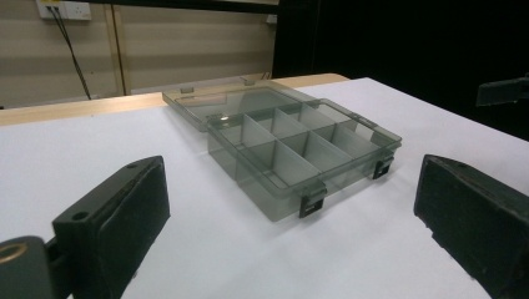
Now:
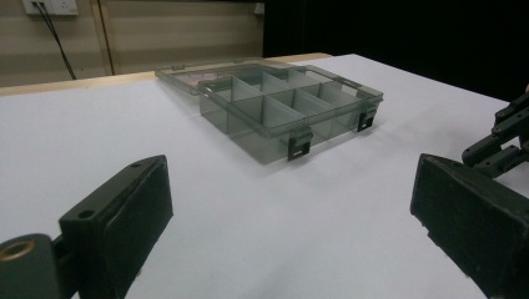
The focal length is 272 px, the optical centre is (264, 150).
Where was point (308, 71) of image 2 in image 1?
[322, 105]
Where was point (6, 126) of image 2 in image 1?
[4, 163]
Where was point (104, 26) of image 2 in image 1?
[116, 32]
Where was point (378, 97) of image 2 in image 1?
[397, 143]
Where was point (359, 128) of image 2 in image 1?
[375, 176]
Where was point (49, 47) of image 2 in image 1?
[60, 51]
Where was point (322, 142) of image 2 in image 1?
[336, 192]
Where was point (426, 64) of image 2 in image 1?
[440, 86]
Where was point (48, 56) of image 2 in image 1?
[58, 60]
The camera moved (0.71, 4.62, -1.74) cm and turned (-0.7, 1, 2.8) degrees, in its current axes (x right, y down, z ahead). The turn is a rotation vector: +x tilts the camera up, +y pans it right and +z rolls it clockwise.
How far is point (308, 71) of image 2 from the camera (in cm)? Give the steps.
Match in image 1: (322, 105)
Lens distortion: small
Corrected for the turn = (322, 105) rotated by (0.7, -1, -2.8) degrees = (315, 99)
Parallax in y = 99 - 71 = 28 px
Pixels from centre = 99 - 150 = -51 px
Depth = (focal length × move down - pixels from centre × move ahead) / parallax = (272 × 4.62 - (-51) × (-1.74)) / 28 = (1256.64 - 88.74) / 28 = 1167.9 / 28 = 41.7 cm
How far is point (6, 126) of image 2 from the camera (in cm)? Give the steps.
Match in image 1: (4, 163)
Lens distortion: small
Corrected for the turn = (4, 163) rotated by (0.7, -1, -2.8) degrees = (-4, 173)
Parallax in y = 173 - 126 = 47 px
Pixels from centre = 173 - 150 = 23 px
Depth = (focal length × move down - pixels from centre × move ahead) / parallax = (272 × 4.62 - 23 × (-1.74)) / 47 = (1256.64 - (-40.02)) / 47 = 1296.66 / 47 = 27.6 cm
